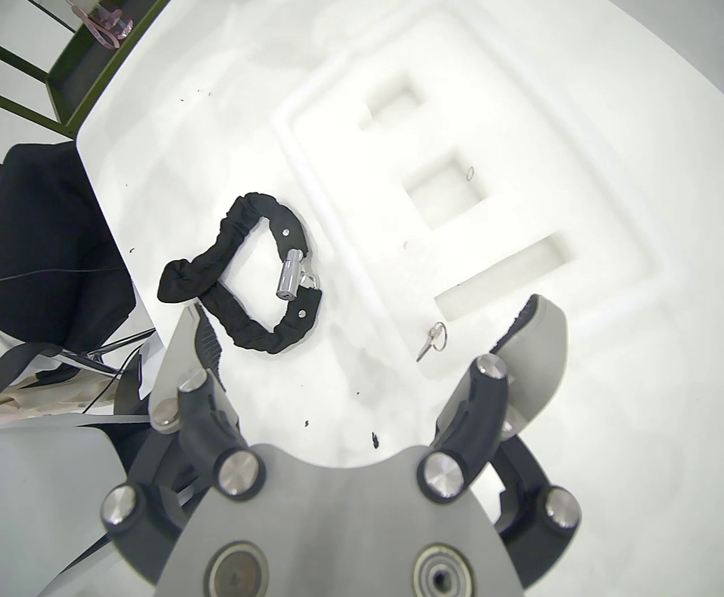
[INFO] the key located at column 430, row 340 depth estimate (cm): 21.6
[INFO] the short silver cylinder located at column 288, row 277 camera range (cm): 25.1
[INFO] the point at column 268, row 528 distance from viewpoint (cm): 5.0
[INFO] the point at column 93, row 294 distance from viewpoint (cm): 59.2
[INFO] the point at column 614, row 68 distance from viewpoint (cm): 20.2
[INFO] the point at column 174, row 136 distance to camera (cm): 36.4
